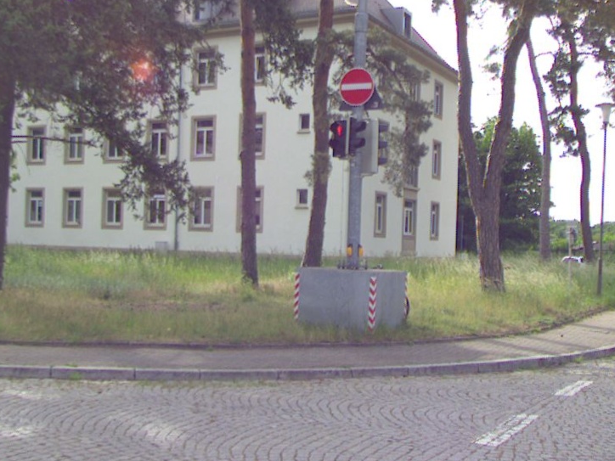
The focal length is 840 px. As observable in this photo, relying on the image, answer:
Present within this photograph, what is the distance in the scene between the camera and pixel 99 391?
8335 mm

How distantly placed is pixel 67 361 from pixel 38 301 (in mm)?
4726

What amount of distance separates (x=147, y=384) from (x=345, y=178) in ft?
101

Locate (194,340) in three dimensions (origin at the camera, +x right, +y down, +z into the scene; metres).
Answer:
(-1.58, 1.48, 11.63)

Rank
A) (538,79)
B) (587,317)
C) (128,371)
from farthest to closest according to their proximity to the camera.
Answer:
(538,79) > (587,317) > (128,371)

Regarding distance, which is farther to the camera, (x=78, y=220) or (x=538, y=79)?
(x=78, y=220)

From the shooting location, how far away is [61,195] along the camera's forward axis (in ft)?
156

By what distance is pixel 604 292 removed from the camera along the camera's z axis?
23.6m

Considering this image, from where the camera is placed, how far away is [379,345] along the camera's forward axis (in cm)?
1240

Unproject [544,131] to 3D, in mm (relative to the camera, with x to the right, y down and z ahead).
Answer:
(8788, -3531, 31729)

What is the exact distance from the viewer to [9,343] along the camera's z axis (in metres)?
10.9

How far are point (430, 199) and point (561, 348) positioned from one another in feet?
120

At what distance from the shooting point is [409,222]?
47.0m

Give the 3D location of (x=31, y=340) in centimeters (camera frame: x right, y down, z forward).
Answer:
(-369, 142, 1115)

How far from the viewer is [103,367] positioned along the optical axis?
9.66 meters

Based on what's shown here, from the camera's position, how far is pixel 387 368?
10.7 meters

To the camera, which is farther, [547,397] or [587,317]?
[587,317]

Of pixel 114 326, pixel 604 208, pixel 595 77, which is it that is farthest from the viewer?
pixel 595 77

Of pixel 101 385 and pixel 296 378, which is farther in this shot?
pixel 296 378

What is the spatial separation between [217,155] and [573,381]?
3401 centimetres

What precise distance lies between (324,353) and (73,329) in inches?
138

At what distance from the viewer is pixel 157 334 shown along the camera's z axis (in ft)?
38.7

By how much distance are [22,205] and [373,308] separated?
1582 inches
